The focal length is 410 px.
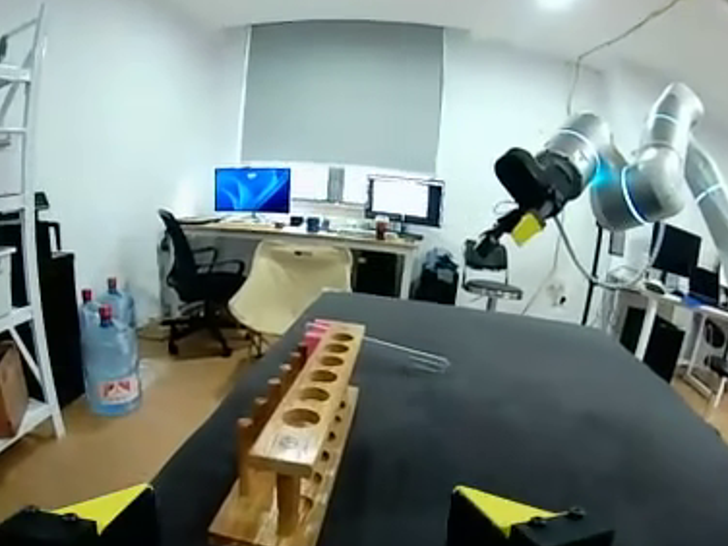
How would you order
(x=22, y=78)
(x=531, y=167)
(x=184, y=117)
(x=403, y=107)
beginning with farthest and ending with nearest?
(x=403, y=107), (x=184, y=117), (x=22, y=78), (x=531, y=167)

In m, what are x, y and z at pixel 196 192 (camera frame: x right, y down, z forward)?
(-1.288, -0.672, 2.995)

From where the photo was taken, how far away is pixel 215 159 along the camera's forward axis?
10.237ft

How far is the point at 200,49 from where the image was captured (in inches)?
105.21

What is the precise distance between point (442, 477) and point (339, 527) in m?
0.110

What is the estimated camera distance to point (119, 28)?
182.4cm

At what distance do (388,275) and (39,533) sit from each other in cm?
261.8

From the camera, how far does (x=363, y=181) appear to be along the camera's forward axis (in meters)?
3.038

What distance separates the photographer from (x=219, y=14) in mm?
2556

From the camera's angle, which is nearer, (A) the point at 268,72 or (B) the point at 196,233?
(B) the point at 196,233

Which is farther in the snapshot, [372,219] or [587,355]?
[372,219]

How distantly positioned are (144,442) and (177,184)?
1992mm

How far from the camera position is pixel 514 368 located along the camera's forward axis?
0.584 meters

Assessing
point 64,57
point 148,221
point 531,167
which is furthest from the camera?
point 148,221

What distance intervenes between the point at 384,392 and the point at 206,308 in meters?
2.207

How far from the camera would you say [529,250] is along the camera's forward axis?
3.017m

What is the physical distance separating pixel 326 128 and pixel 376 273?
1.216m

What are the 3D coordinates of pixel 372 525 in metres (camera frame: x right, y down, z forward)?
(0.011, 0.174, 0.245)

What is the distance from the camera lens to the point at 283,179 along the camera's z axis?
285.7 cm

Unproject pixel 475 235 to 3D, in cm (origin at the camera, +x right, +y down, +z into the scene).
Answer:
(84.8, -30.3, 303.1)

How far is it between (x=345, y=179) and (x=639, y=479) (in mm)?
2910

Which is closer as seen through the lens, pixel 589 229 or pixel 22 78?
pixel 22 78

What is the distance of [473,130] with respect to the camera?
2.917m
